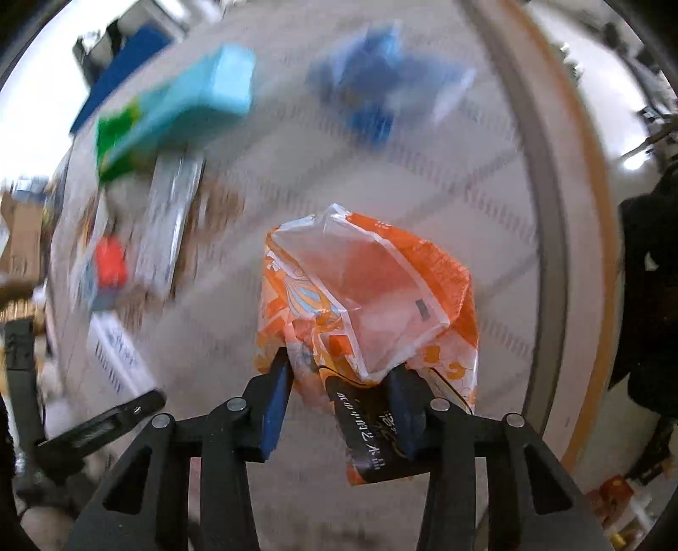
the orange snack bag at (x=369, y=297) depth: 9.8 centimetres
